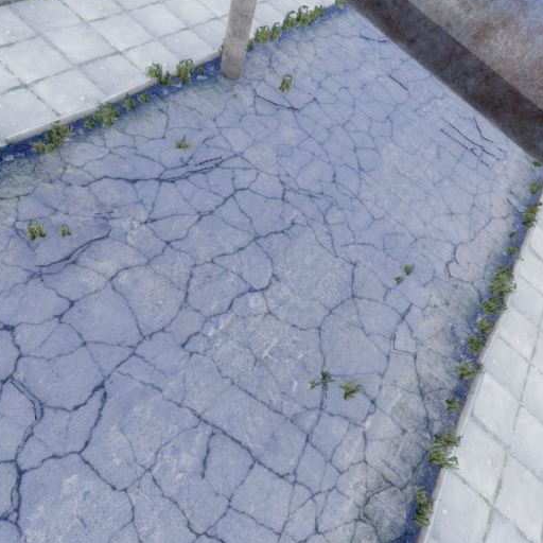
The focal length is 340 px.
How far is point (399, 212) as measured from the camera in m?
7.66

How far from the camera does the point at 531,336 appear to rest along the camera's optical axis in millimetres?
7309

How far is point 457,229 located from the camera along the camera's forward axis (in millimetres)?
7977

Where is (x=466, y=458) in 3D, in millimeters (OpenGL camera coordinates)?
(3386, -3214, -5870)

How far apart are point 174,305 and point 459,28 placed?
204 inches

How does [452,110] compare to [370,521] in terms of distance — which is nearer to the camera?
[370,521]

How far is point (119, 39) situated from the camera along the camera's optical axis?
7.37 metres

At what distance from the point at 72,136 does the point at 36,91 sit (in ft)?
3.82

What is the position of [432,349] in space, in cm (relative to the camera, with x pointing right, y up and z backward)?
(315, -150, -651)

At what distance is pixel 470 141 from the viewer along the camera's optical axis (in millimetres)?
9449

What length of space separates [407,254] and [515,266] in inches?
121

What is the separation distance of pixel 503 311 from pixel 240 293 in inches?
232

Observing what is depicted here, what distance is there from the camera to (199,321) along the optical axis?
558 centimetres

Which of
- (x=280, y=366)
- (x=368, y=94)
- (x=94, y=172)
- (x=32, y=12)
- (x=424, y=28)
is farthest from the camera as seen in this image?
(x=368, y=94)

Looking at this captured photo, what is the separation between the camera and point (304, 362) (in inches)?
227

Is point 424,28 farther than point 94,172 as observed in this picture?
No

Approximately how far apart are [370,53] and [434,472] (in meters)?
11.0

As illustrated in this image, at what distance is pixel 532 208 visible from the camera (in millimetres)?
8758

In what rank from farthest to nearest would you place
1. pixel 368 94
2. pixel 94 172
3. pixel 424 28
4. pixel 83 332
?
pixel 368 94 → pixel 94 172 → pixel 83 332 → pixel 424 28

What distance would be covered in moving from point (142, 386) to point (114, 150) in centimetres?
419

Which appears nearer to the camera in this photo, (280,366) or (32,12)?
(280,366)

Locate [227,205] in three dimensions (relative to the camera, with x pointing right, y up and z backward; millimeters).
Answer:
(-820, 1296, -6517)

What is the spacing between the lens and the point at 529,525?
18.8ft
